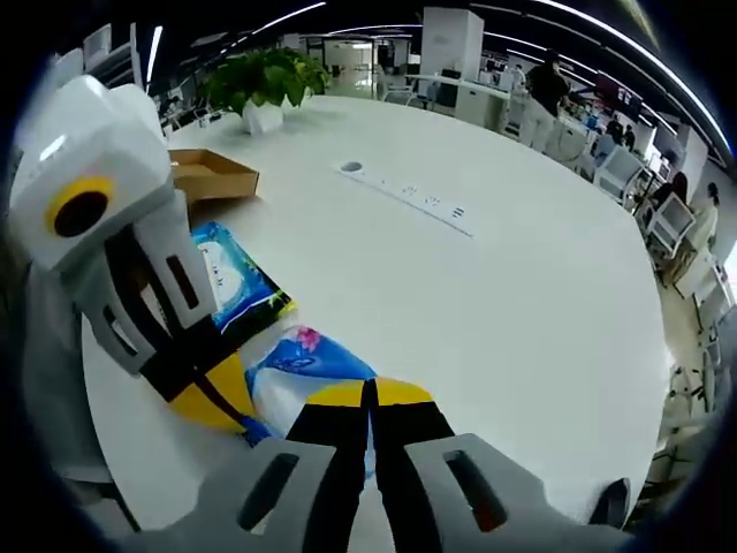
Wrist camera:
If I'm looking through this camera, how far away is pixel (453, 327)?
A. 21.6 cm
B. 12.1 cm
Answer: A.
am i right that pixel (380, 158) is further from camera than pixel (396, 209)
A. Yes
B. No
Answer: A.
Which is more close to camera, pixel (432, 408) or pixel (483, 95)?
A. pixel (432, 408)
B. pixel (483, 95)
Answer: A.
Estimate how far from the lens pixel (301, 438) is.
A. 6.0 cm
B. 9.6 cm
Answer: A.
What distance is pixel (248, 219) from the camera at?
A. 16.9 cm
B. 61.3 cm
C. 32.2 cm
Answer: C.
